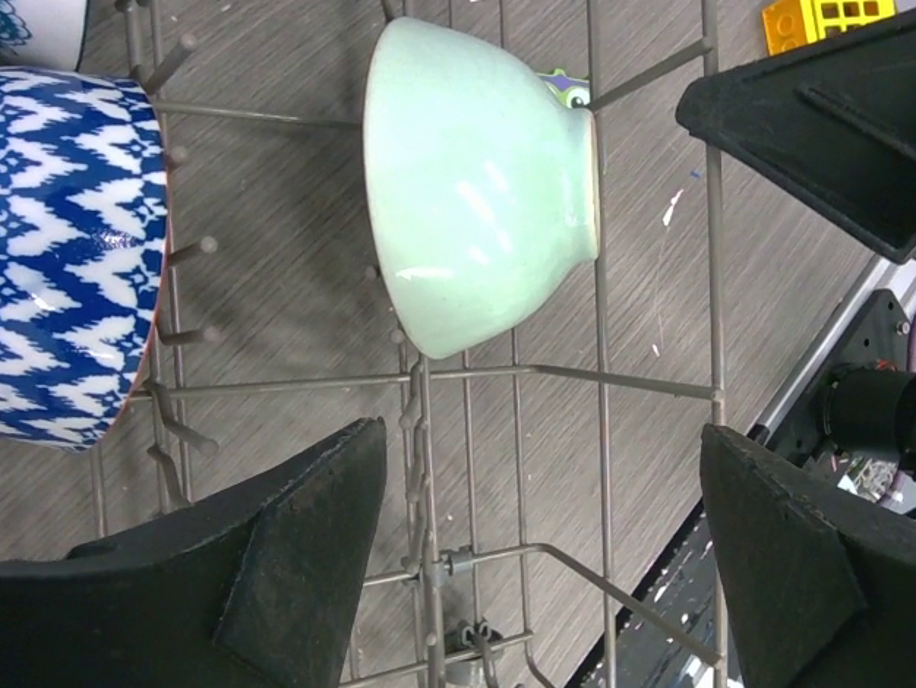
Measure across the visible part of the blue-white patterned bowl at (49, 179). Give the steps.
Actual span ≈ 10.1 cm
Edge pixels: (49, 70), (49, 444)
Span in pixels = 444 - 70 = 374 px
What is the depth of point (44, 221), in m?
0.15
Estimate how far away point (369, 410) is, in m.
0.31
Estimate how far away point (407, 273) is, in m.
0.19
